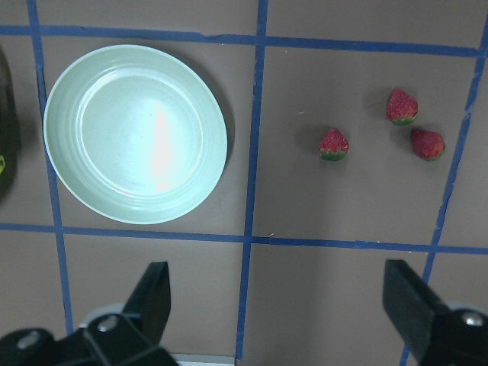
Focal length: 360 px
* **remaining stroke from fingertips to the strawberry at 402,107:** 0.238m
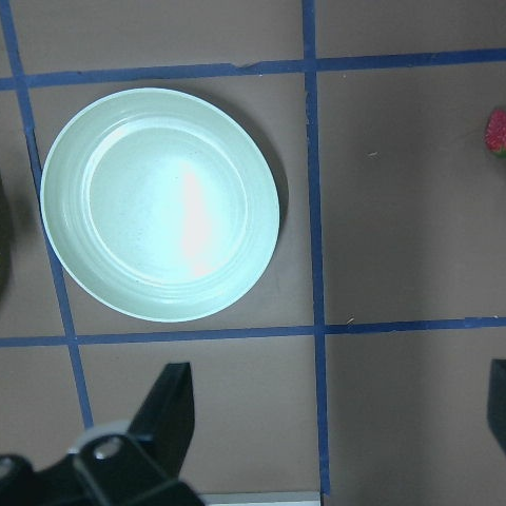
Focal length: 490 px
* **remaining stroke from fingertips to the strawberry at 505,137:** 0.255m
